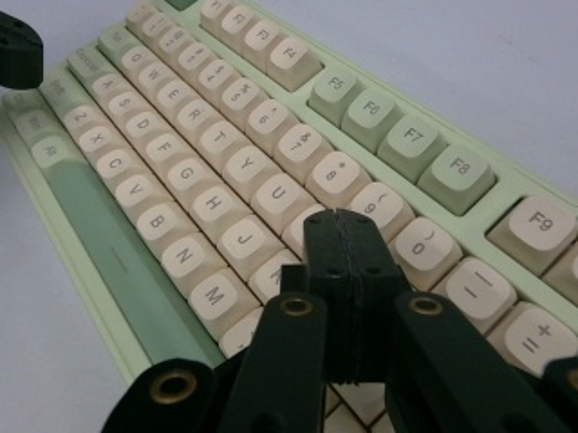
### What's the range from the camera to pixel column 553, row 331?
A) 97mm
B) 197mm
A

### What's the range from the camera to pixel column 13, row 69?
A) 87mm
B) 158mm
B

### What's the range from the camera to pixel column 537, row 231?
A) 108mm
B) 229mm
A

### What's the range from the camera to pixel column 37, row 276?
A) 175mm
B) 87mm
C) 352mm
A

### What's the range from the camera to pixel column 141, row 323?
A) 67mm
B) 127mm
B

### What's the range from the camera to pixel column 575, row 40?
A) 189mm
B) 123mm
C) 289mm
A

